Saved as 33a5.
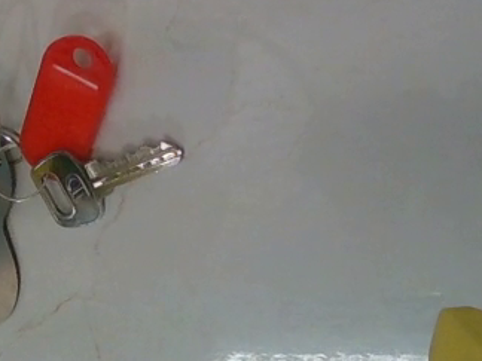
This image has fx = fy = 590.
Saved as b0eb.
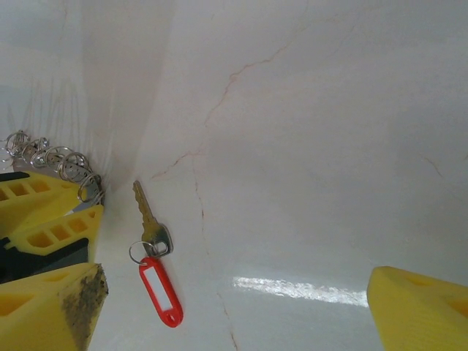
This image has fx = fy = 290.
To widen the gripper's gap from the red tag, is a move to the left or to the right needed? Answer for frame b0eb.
right
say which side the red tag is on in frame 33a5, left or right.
left
